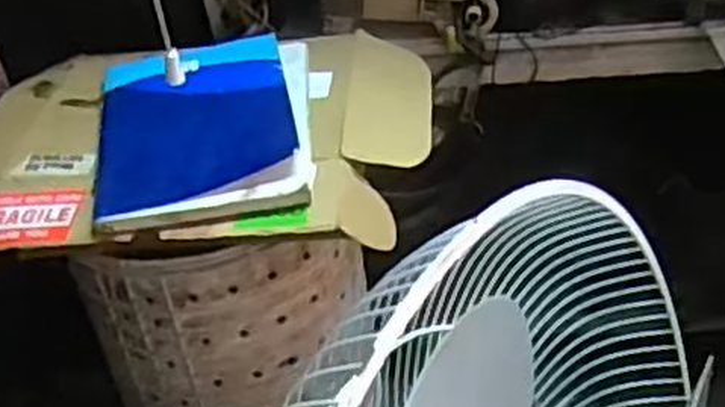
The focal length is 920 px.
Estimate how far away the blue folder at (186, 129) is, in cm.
71.9
